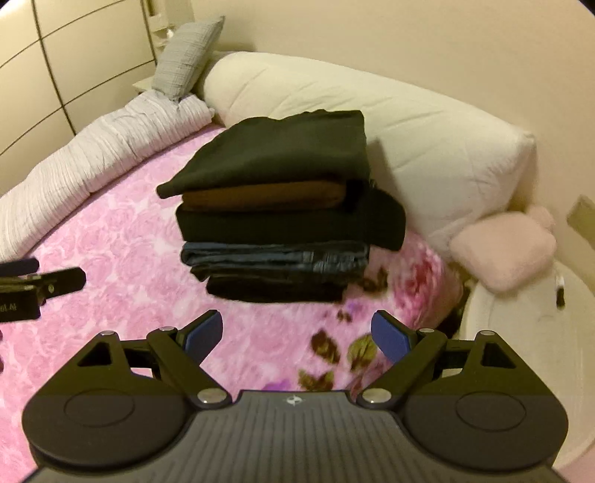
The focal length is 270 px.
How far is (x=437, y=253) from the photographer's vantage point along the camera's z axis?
0.547 meters

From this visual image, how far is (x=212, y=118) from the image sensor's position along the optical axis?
1057 mm

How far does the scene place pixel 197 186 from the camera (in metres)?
0.408

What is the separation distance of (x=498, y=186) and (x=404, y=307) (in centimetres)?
32.7

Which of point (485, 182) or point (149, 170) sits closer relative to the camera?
point (485, 182)

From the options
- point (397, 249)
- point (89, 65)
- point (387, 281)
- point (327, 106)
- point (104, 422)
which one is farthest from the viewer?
point (89, 65)

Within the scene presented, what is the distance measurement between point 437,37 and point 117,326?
0.999 m

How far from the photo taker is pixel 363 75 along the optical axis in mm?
596

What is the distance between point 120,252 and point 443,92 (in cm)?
93.6

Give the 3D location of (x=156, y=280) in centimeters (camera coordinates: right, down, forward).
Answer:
(-30.3, 6.8, 56.9)

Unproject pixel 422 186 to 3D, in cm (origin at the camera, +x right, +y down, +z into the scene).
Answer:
(27.3, -13.3, 53.2)

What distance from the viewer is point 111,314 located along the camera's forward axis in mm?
517

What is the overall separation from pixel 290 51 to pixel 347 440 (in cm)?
115.0

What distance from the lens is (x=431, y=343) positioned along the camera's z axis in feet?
0.257

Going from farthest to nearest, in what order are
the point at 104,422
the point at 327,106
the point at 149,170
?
the point at 149,170 > the point at 327,106 > the point at 104,422

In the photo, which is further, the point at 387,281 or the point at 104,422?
the point at 387,281

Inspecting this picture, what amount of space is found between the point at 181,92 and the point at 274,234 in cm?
96.3

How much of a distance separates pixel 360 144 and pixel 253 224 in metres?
0.205

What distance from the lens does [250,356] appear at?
1.433 ft

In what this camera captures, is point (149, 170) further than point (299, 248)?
Yes

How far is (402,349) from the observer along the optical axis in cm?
8.9

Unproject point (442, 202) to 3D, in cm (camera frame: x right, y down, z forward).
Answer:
(31.4, -9.9, 51.9)

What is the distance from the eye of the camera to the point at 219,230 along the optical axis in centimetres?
44.0
